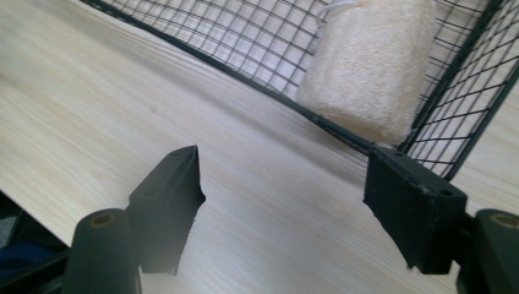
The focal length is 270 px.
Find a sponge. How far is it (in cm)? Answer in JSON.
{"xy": [361, 86], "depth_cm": 13.0}
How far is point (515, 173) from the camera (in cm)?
17.0
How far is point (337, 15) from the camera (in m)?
0.15
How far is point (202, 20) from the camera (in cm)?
22.6
